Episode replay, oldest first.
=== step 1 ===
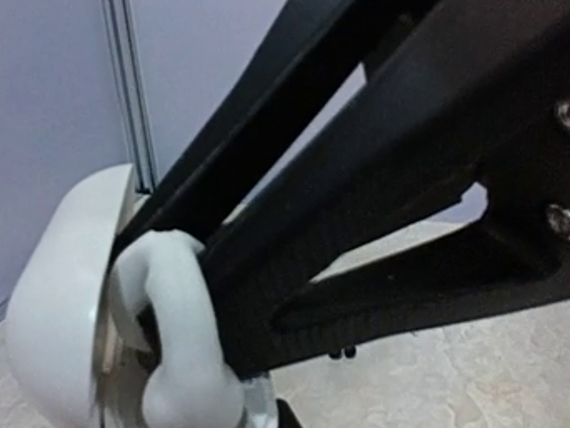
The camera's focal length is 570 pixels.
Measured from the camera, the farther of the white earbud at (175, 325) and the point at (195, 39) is the point at (195, 39).
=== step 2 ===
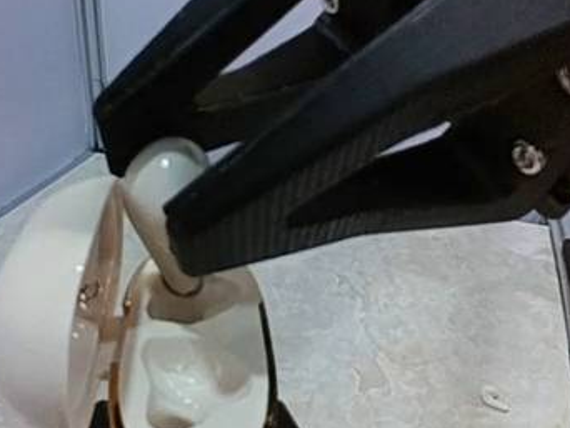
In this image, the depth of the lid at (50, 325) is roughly 6.1 cm.
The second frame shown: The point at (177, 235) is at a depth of 7.2 cm.
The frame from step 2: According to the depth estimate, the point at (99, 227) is 8.1 cm from the camera.
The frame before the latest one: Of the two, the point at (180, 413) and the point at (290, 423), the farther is the point at (290, 423).
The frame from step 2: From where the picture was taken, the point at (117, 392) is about 7.1 cm away.
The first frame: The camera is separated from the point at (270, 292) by 7.0 cm.
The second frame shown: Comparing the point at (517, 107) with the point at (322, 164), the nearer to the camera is the point at (322, 164).
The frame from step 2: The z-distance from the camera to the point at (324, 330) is 55.1 cm.
